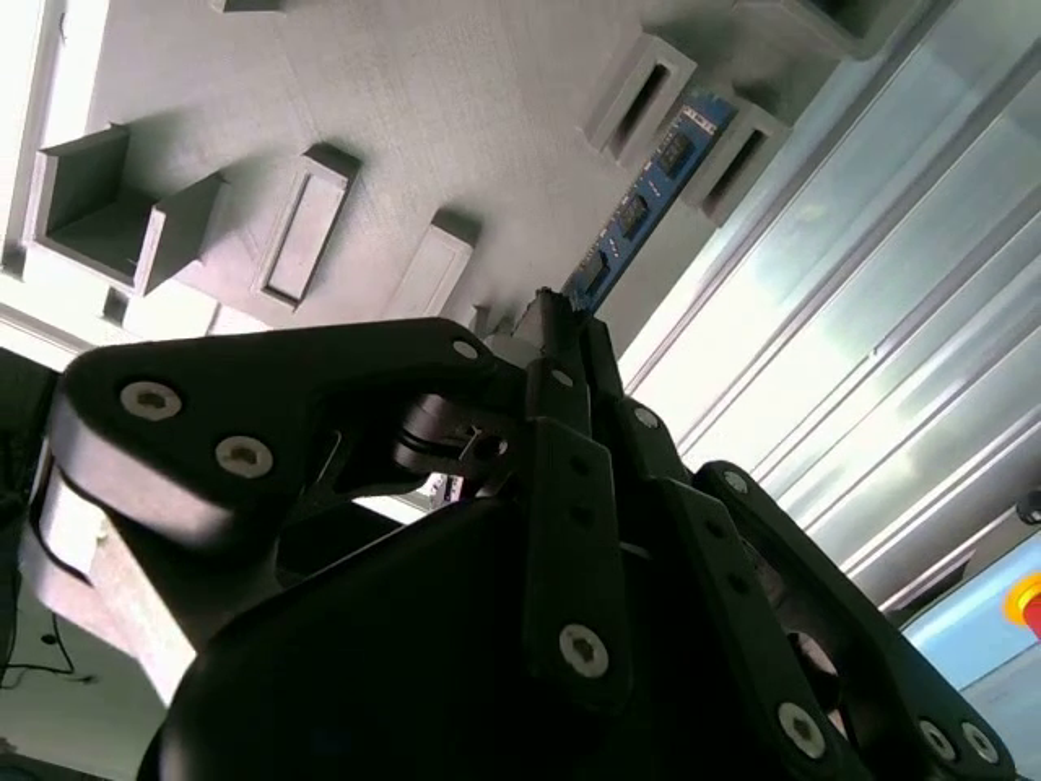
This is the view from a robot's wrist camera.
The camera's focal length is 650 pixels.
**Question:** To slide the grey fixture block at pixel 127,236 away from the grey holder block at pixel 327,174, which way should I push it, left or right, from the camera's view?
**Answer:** left

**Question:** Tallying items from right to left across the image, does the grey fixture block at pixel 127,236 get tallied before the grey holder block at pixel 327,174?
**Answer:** no

